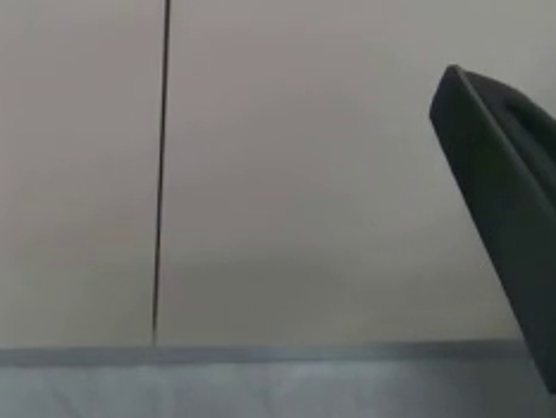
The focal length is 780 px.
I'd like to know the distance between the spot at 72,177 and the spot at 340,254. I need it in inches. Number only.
9.6

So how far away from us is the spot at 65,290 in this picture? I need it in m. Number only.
0.662

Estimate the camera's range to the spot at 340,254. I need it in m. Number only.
0.688

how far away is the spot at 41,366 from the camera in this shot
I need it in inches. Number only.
32.2

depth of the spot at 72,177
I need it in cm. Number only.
55.9

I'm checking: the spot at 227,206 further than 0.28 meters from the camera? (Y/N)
Y.

